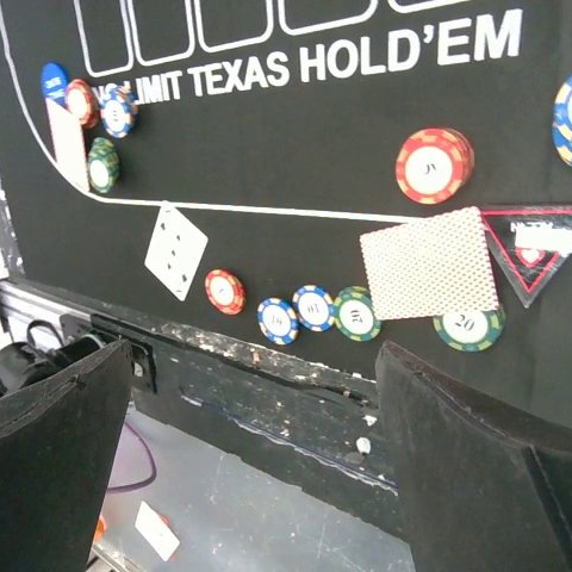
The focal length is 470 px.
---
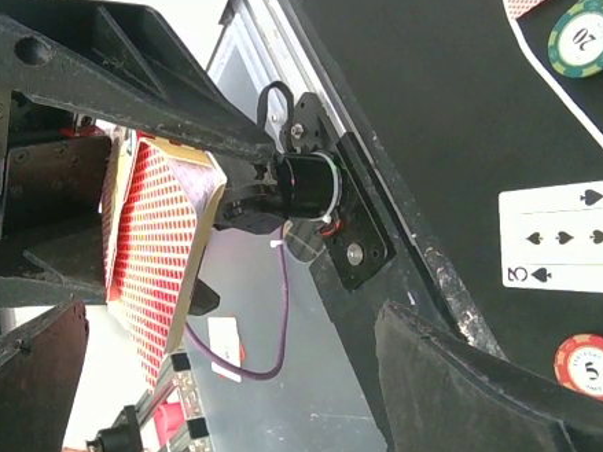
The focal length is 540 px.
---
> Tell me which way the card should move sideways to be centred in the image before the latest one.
right
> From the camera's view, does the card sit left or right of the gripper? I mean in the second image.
right
